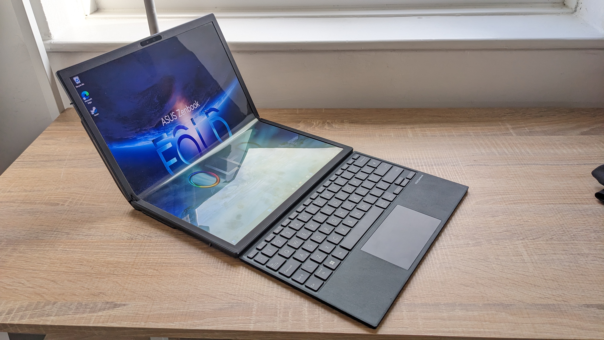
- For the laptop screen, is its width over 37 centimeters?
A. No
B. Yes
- A. No
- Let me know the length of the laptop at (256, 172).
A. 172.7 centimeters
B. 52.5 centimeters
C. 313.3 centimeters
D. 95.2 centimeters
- B. 52.5 centimeters
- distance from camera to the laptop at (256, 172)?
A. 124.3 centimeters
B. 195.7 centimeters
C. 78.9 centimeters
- C. 78.9 centimeters
